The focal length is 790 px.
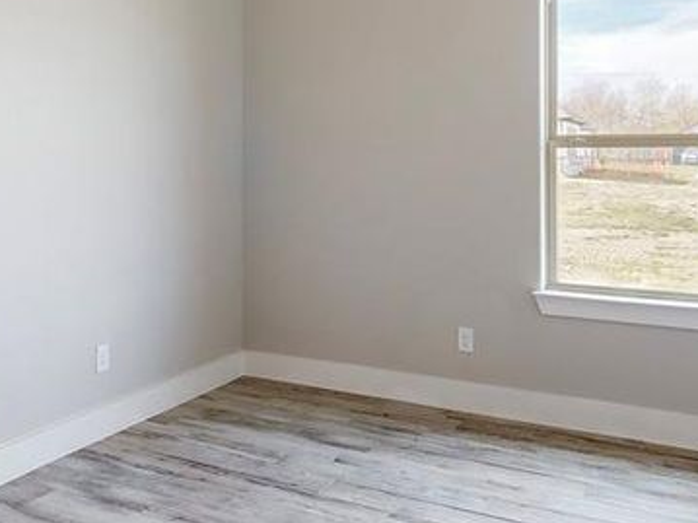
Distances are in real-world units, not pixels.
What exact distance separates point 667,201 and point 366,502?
194 cm

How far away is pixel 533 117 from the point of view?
154 inches

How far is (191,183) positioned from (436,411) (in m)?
1.73

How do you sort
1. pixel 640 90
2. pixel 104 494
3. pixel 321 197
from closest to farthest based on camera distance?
pixel 104 494
pixel 640 90
pixel 321 197

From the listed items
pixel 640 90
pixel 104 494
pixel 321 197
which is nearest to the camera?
pixel 104 494

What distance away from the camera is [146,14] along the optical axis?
12.3 ft

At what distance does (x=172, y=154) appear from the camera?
4.03 m

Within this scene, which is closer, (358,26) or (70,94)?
(70,94)

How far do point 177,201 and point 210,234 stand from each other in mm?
366

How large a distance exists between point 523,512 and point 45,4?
9.00 feet

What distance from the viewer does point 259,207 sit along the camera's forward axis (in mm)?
4657

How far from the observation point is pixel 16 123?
9.96ft

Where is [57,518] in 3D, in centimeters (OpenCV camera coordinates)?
(-106, 91, 289)

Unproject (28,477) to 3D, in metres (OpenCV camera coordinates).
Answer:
(-1.31, 0.86, 3.21)

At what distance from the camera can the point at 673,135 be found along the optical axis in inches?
147

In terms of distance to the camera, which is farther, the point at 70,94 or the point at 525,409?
the point at 525,409

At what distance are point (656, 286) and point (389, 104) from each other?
1.56 metres

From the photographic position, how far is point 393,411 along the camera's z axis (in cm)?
421

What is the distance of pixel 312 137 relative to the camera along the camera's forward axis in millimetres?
4453

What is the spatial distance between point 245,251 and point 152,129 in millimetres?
1102

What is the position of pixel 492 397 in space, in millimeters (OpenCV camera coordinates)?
(690, 646, 4173)

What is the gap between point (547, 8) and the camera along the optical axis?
152 inches

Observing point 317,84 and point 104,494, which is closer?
point 104,494
